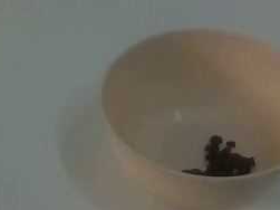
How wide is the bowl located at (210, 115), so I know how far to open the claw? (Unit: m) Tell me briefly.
The estimated width of the bowl located at (210, 115) is 0.140 m.
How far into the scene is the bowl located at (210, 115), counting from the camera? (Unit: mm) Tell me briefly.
The camera sees the bowl located at (210, 115) at a depth of 540 mm.
